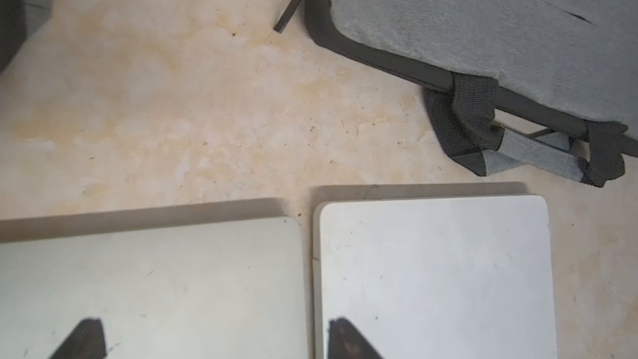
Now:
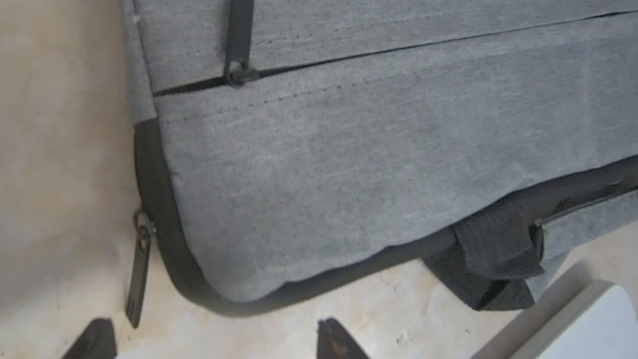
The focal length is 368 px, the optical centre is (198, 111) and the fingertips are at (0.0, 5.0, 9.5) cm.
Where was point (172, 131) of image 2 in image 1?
out of view
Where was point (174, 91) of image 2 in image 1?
out of view
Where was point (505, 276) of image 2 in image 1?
[472, 132]
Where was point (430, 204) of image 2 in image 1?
[447, 45]
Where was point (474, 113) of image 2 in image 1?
[484, 19]
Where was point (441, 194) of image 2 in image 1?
[454, 44]
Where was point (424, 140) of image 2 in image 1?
[454, 12]
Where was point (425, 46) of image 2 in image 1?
out of view
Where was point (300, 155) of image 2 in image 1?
out of view
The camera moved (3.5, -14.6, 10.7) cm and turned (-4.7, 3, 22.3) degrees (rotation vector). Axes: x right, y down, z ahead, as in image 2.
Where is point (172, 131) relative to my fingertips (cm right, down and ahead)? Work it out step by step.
Same point in image 1: out of view, so can't triangulate
Estimated depth ≈ 10.7 cm
Right of the camera = (x - centre x) · depth / focal length = (172 - 198) · 10.7 / 368 = -0.8 cm
Down from the camera = (y - centre y) · depth / focal length = (131 - 111) · 10.7 / 368 = 0.6 cm
From the fingertips = (right, down, depth) - fingertips = (-0.8, 0.6, 10.7) - (0.0, 5.0, 9.5) = (-0.8, -4.4, 1.2) cm
Between the fingers? no
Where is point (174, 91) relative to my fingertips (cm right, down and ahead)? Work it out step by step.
Same point in image 1: out of view, so can't triangulate
Estimated depth ≈ 10.9 cm
Right of the camera = (x - centre x) · depth / focal length = (174 - 198) · 10.9 / 368 = -0.7 cm
Down from the camera = (y - centre y) · depth / focal length = (91 - 111) · 10.9 / 368 = -0.6 cm
From the fingertips = (right, down, depth) - fingertips = (-0.7, -0.6, 10.9) - (0.0, 5.0, 9.5) = (-0.7, -5.6, 1.4) cm
Between the fingers? no
